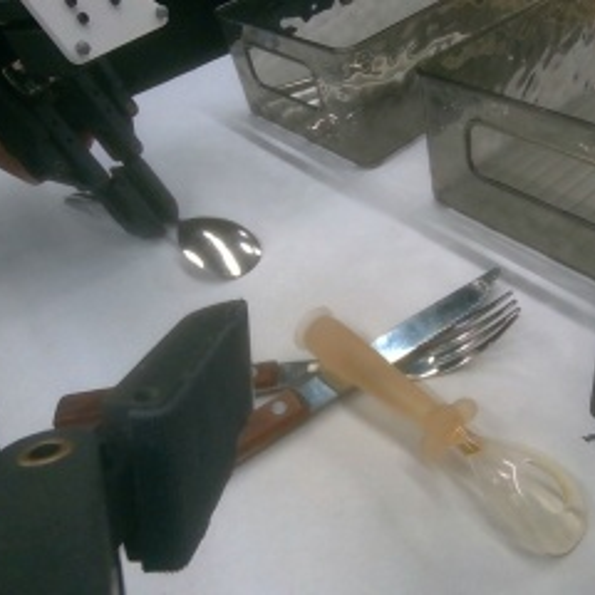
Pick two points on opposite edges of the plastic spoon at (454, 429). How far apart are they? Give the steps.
Real size ≈ 12.2 cm
Edges: (333, 318), (579, 542)
Apparent size = √((579 - 333)² + (542 - 318)²) = 333 px
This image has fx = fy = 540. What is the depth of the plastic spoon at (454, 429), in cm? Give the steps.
Distance = focal length × real size / apparent size = 540 × 12.2 / 333 = 19.8 cm
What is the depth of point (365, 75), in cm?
30.2
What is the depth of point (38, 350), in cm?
27.4
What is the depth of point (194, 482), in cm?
7.2
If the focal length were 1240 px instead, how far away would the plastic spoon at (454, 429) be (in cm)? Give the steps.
Distance = focal length × real size / apparent size = 1240 × 12.2 / 333 = 45.4 cm
